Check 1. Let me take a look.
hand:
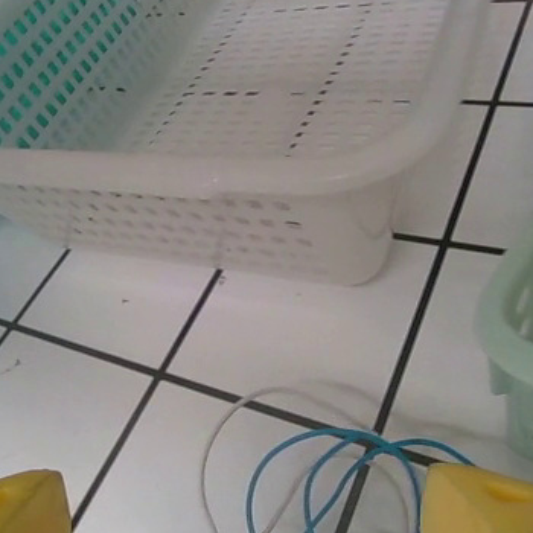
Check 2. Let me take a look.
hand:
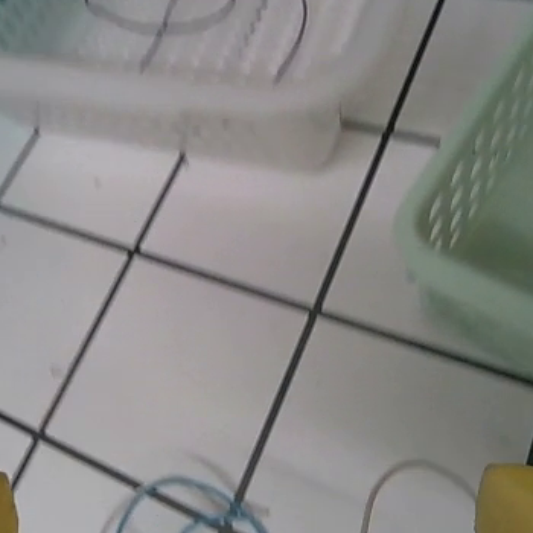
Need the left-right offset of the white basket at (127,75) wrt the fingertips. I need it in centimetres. left: 4.0
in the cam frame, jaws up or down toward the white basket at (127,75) up
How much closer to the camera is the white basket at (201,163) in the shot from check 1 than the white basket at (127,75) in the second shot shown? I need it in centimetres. 2.9
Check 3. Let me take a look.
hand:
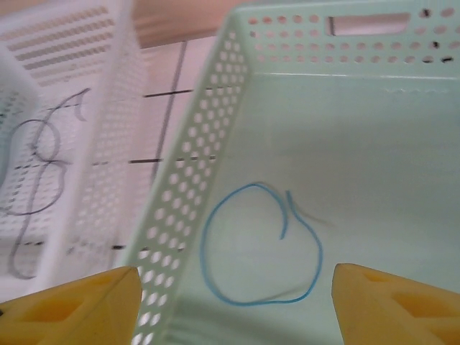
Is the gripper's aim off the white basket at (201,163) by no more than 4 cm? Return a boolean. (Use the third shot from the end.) True
